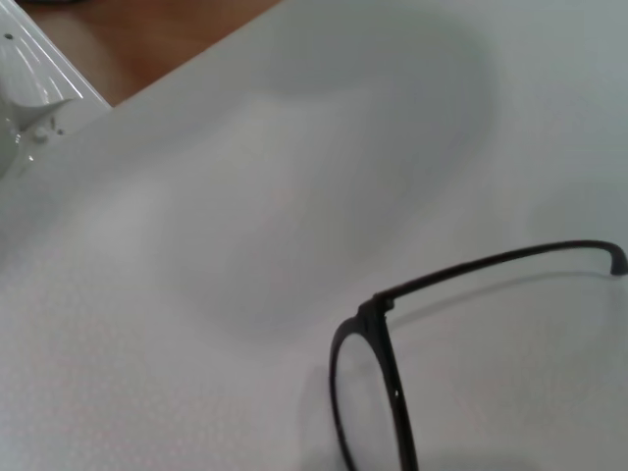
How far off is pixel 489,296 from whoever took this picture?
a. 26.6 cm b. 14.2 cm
a
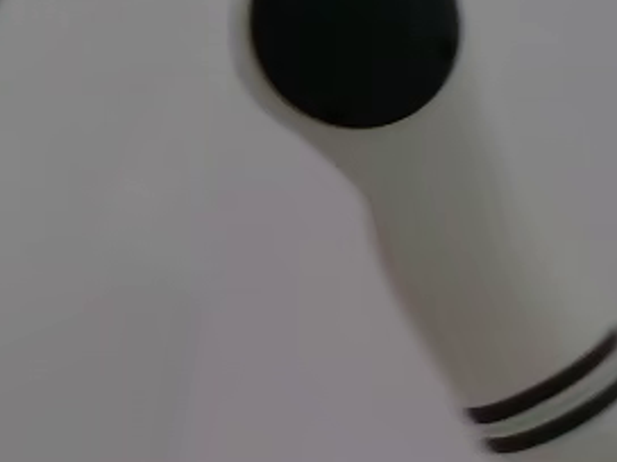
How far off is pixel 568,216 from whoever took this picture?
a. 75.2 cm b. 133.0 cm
a
